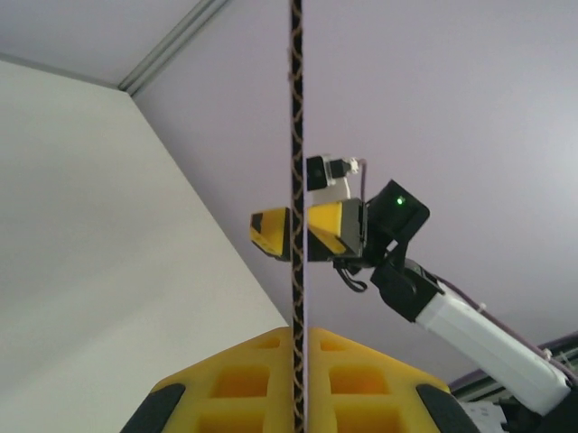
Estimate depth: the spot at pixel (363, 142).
Somewhere near 76.5 centimetres.

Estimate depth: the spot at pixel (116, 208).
Somewhere near 58.4 centimetres.

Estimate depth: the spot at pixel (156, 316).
Somewhere near 52.2 centimetres.

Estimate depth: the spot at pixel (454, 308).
Somewhere near 40.9 centimetres.

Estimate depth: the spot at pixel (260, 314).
Somewhere near 77.1 centimetres.

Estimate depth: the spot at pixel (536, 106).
Somewhere near 67.8 centimetres.

